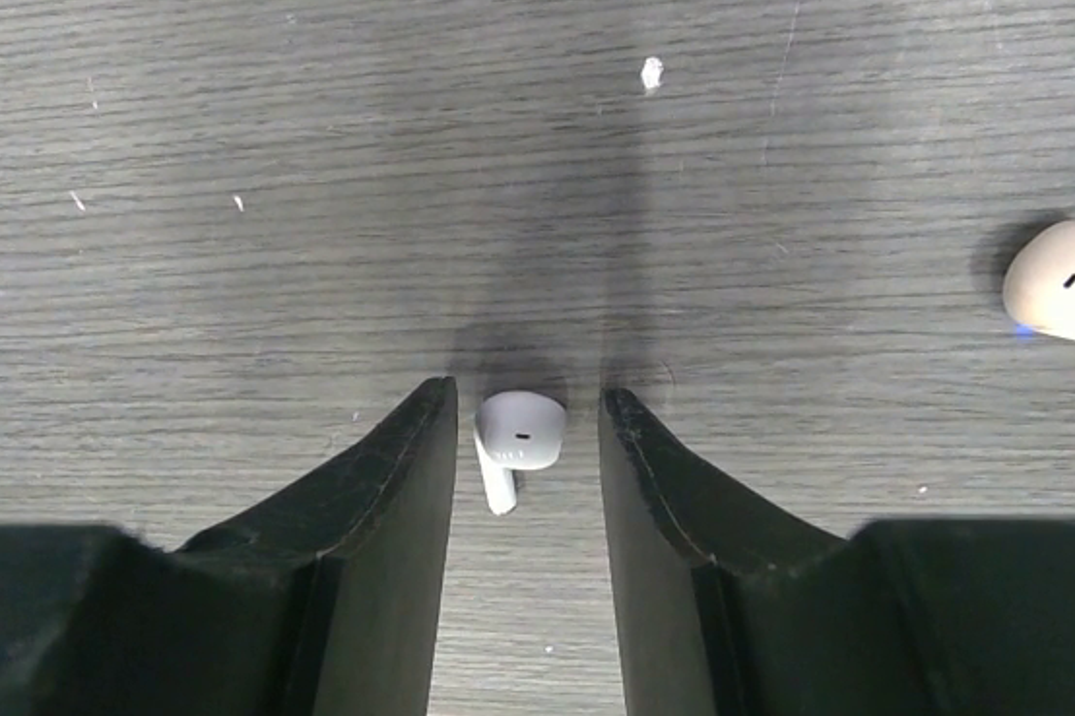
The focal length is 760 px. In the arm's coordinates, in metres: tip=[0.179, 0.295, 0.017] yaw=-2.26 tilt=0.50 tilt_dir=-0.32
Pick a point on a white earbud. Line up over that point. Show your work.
White earbud: pixel (521, 425)
Going straight down, the gripper lands at: (524, 410)
Gap right in the image ≈ -0.001 m
Gap up in the image ≈ -0.002 m
Image right, in the arm's axes = (cos(yaw), sin(yaw)) = (cos(-2.26), sin(-2.26)) = (-0.636, -0.772)
Image up, in the arm's axes = (-sin(yaw), cos(yaw)) = (0.772, -0.636)
Move = gap right × image right + gap up × image up = -0.001 × (-0.636, -0.772) + (-0.002) × (0.772, -0.636) = (-0.001, 0.002) m
Goal = tip + move = (0.179, 0.295) + (-0.001, 0.002) = (0.178, 0.297) m
Length of the move = √((-0.001)² + 0.002²) = 0.002 m
Lined up before the move (within 0.02 m)? 0.002 < 0.02, so yes
